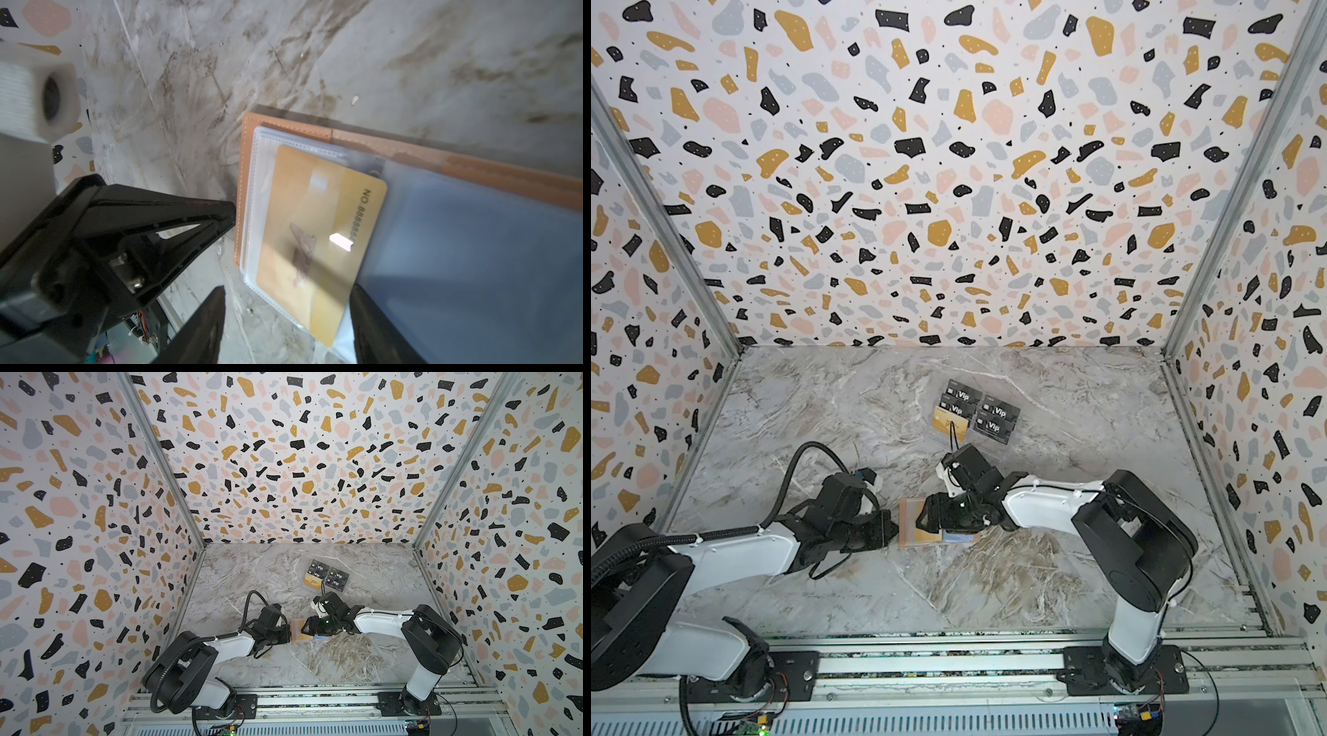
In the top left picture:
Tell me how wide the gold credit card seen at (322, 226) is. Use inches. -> 2.2 inches
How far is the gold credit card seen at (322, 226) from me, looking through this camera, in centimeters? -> 10.0 centimeters
